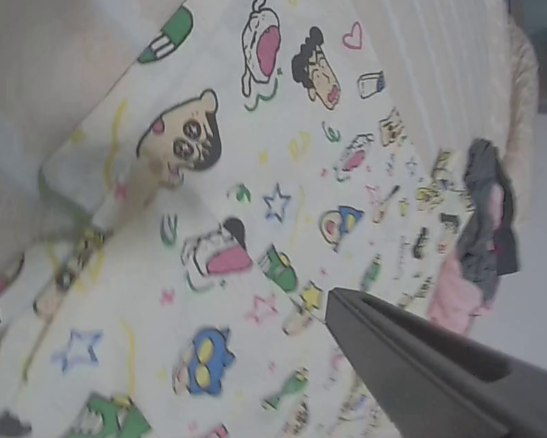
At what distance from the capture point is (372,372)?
0.092 metres

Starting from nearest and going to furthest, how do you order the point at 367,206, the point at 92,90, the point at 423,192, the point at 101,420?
the point at 92,90
the point at 101,420
the point at 367,206
the point at 423,192

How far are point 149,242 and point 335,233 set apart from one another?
0.588 ft

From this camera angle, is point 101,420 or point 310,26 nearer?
point 101,420

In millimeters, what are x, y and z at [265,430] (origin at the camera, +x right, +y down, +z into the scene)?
(2, 176, 296)

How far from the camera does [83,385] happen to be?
0.451 ft

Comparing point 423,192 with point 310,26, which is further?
point 423,192

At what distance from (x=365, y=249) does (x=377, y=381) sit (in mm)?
276

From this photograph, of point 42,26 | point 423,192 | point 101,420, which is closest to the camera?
point 42,26

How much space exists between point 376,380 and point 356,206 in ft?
0.794

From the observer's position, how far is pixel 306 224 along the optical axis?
26.6 centimetres

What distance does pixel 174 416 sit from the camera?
18.6 centimetres

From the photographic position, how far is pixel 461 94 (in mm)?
593

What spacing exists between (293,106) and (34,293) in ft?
0.592

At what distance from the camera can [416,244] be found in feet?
1.625

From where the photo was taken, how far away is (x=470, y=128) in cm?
68.7

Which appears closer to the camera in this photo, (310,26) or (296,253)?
(310,26)

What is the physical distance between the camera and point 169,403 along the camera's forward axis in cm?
18.1

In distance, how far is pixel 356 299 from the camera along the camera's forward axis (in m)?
0.100

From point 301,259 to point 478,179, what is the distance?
590 millimetres

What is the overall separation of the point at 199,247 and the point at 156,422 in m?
0.095

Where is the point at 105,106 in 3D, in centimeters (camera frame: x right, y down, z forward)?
(-6.5, -4.3, 12.7)

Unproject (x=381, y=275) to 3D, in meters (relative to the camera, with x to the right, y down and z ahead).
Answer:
(0.123, 0.066, 0.427)
